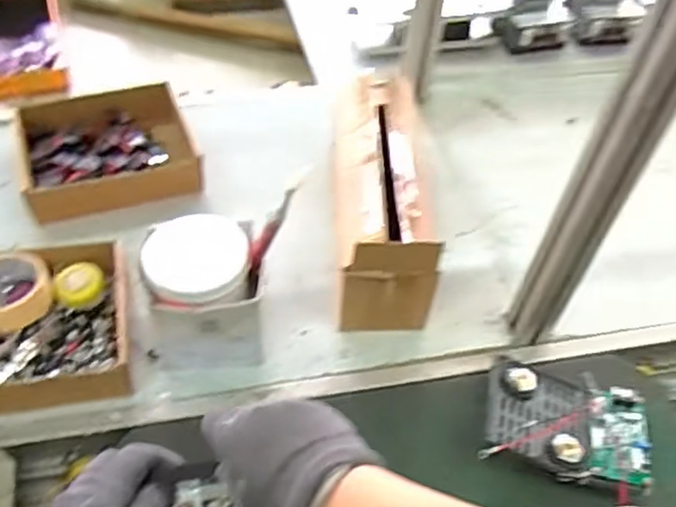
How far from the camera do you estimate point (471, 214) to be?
34.53 inches

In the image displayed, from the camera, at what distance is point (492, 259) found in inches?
32.46

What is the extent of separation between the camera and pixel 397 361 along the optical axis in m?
0.730

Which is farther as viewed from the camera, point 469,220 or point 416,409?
point 469,220

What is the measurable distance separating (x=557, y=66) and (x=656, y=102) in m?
0.678

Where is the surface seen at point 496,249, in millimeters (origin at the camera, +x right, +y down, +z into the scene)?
(195, -2, 834)

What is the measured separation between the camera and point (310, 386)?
686 millimetres

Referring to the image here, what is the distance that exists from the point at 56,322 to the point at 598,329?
605 mm

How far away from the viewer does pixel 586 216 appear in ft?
1.962

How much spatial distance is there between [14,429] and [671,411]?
685 millimetres

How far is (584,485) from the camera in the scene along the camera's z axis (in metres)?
0.607

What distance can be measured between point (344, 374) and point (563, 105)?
1.977 ft

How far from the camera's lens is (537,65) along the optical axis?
1159 mm

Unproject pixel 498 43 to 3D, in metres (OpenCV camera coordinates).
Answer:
(0.274, -0.355, 1.201)

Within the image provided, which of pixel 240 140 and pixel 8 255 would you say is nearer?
pixel 8 255

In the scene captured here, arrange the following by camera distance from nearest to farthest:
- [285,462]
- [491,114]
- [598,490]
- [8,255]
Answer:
[285,462] → [598,490] → [8,255] → [491,114]

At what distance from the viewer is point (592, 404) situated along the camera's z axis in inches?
26.20

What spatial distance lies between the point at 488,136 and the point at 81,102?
0.577 meters

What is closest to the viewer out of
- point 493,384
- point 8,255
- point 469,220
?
point 493,384

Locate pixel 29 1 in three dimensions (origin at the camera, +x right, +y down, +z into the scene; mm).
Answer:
(-673, -542, 1496)

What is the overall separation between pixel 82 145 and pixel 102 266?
23.9cm

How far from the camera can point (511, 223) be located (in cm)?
86.2

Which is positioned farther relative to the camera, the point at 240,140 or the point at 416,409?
the point at 240,140
